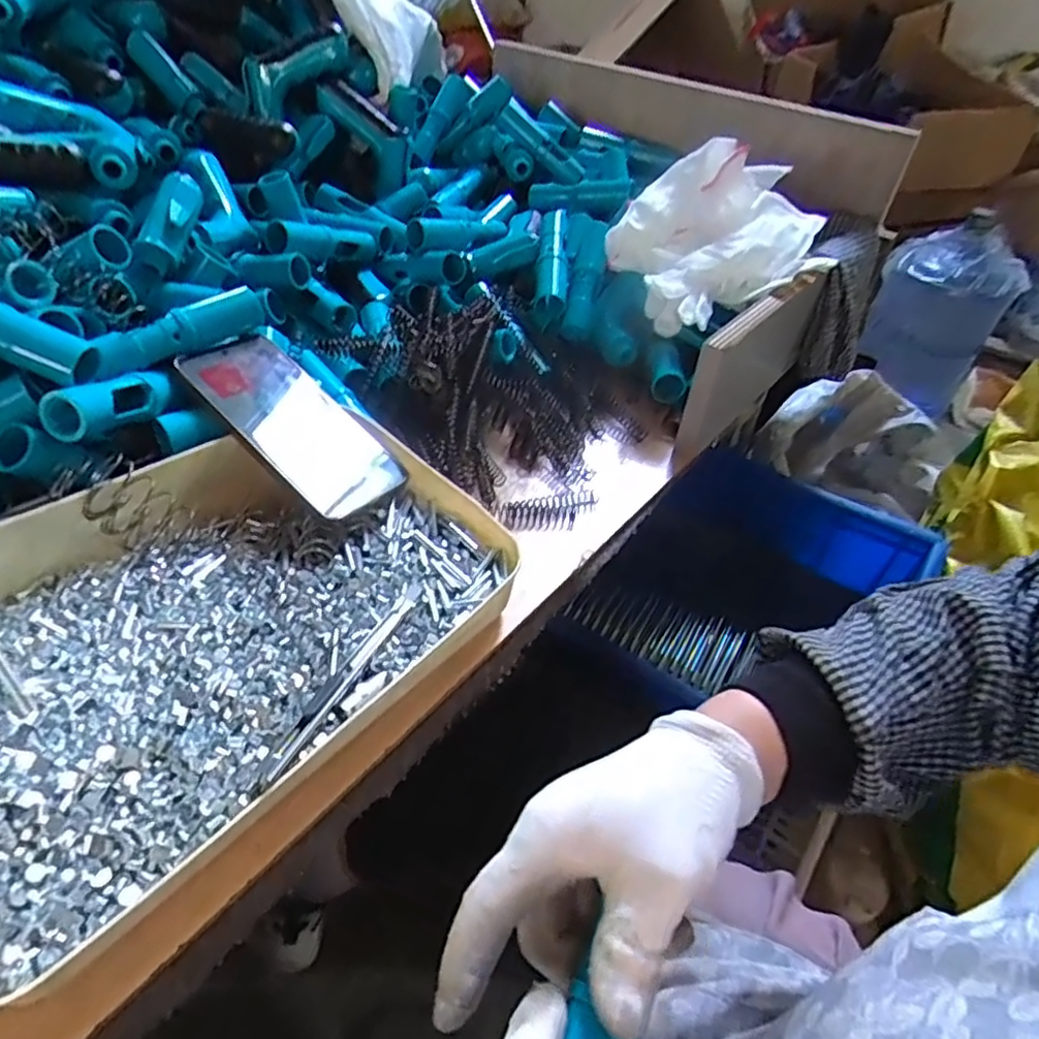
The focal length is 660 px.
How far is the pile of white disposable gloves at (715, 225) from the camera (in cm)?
64.1
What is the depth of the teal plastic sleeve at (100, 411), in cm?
41.2
